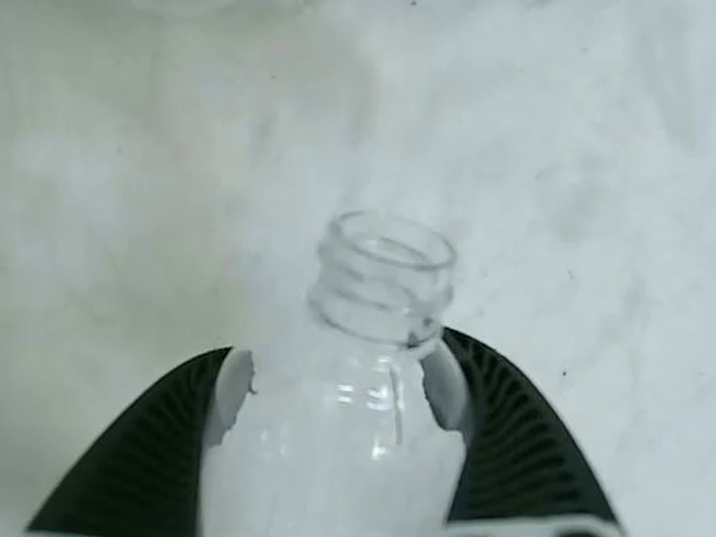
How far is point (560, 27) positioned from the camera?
0.476 feet

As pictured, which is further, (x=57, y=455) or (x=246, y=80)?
(x=57, y=455)

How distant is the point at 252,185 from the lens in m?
0.165

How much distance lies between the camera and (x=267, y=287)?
179mm

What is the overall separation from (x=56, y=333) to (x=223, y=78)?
0.094 m

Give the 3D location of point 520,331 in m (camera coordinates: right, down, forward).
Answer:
(0.046, 0.018, 0.182)

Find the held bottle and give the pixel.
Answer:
(338, 476)

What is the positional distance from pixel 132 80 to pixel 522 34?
0.092 metres

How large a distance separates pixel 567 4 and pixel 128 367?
6.08 inches

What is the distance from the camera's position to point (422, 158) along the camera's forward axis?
0.525ft

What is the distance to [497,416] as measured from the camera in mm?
105

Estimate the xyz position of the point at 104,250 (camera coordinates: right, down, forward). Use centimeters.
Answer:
(-7.0, -0.5, 17.6)

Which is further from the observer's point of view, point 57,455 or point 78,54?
point 57,455

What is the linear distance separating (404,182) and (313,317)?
0.149 ft

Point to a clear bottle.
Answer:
[364, 389]

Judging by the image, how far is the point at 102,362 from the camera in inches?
7.62

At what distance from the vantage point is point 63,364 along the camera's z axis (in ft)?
0.637

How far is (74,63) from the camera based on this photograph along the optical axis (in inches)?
6.00
